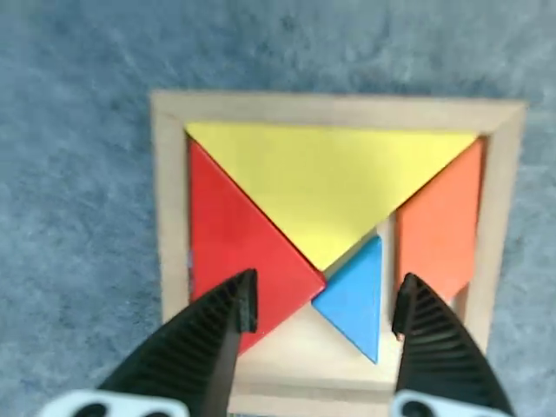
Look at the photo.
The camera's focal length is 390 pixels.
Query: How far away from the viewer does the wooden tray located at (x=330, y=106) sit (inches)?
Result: roughly 5.0 in
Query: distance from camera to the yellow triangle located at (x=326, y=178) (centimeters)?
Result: roughly 13.2 cm
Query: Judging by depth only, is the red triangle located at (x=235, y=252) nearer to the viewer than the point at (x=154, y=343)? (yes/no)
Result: no
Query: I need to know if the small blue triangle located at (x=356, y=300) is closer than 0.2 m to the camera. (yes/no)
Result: yes
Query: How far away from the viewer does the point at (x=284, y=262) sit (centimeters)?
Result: roughly 13.9 cm
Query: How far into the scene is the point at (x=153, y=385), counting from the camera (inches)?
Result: roughly 3.1 in
